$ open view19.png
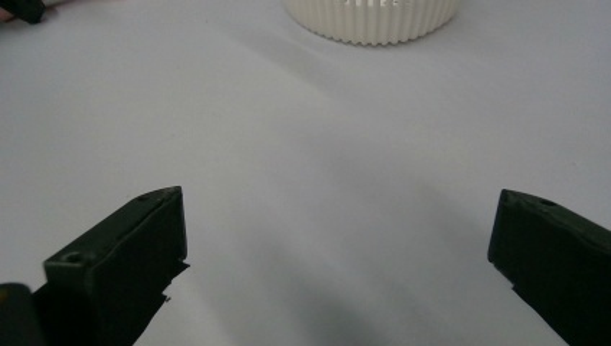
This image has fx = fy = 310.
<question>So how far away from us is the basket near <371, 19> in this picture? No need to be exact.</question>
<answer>208 mm</answer>
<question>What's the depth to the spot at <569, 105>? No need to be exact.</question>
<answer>175 mm</answer>
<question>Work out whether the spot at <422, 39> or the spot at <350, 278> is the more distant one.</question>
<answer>the spot at <422, 39></answer>
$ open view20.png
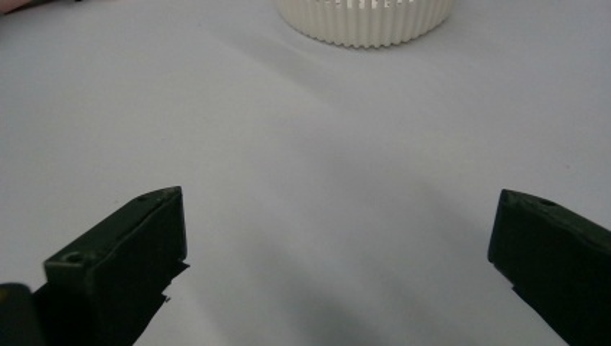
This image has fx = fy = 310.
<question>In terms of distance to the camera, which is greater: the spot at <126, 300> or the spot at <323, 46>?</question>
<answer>the spot at <323, 46></answer>
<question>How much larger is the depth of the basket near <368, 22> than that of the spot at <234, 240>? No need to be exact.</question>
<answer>53 mm</answer>
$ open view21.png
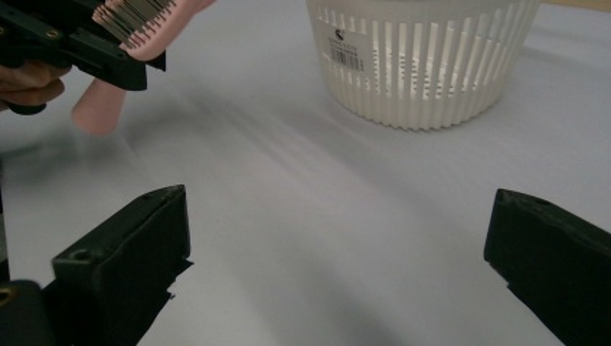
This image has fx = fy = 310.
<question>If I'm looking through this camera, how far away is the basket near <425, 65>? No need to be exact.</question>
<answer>184 mm</answer>
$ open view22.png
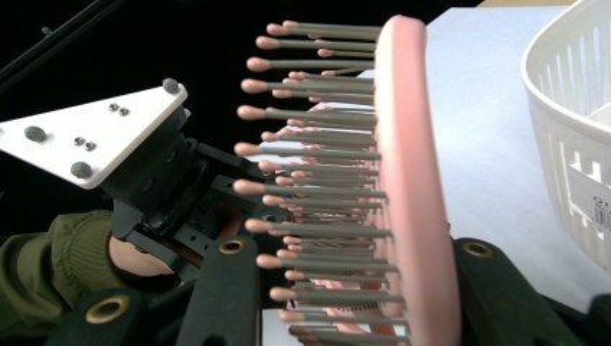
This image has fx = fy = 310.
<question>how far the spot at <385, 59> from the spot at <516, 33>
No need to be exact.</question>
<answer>373 mm</answer>
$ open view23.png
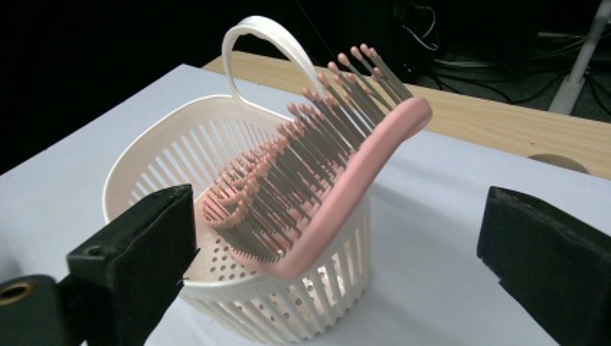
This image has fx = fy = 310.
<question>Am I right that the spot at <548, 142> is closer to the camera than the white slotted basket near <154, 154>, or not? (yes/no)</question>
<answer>no</answer>
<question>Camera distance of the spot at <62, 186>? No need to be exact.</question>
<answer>370 mm</answer>
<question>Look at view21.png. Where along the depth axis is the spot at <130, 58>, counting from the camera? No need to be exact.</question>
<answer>178 mm</answer>
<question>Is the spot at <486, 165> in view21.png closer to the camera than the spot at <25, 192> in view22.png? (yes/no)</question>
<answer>yes</answer>
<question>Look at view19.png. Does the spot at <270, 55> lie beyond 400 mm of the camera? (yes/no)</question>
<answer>no</answer>
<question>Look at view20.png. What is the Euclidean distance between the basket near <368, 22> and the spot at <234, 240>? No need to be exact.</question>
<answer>162 mm</answer>
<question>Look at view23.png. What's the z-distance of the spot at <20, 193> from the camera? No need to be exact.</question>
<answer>380 mm</answer>
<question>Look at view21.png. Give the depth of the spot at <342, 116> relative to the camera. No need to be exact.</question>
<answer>253 mm</answer>
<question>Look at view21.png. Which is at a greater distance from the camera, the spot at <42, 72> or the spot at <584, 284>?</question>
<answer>the spot at <42, 72></answer>
